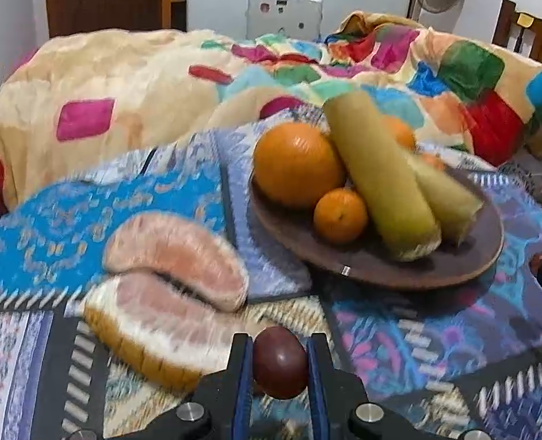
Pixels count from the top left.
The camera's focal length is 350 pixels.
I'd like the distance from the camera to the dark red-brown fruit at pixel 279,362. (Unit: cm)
Approx. 10.4 cm.
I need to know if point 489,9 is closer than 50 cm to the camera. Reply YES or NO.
NO.
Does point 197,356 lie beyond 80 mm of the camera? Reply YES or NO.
YES.
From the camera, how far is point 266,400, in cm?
Approx. 14.8 cm.
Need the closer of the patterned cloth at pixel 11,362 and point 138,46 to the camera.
The patterned cloth at pixel 11,362.
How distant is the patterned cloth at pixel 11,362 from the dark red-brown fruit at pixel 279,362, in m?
Approx. 0.161 m.
